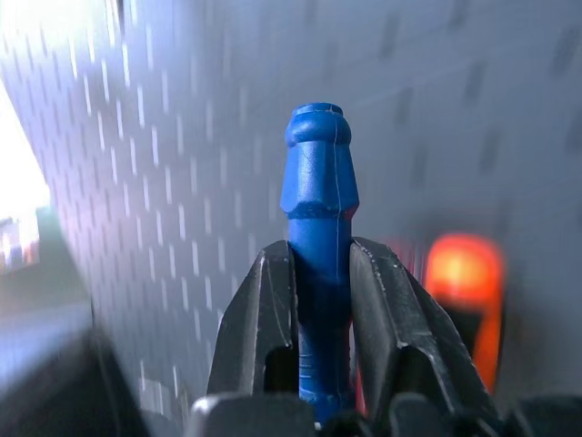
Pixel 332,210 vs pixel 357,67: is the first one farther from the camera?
no
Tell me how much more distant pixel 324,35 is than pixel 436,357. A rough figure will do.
10 cm
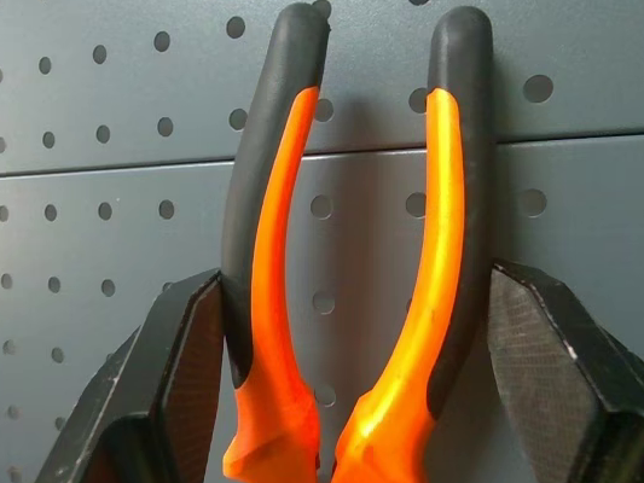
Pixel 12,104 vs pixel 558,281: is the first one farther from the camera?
yes
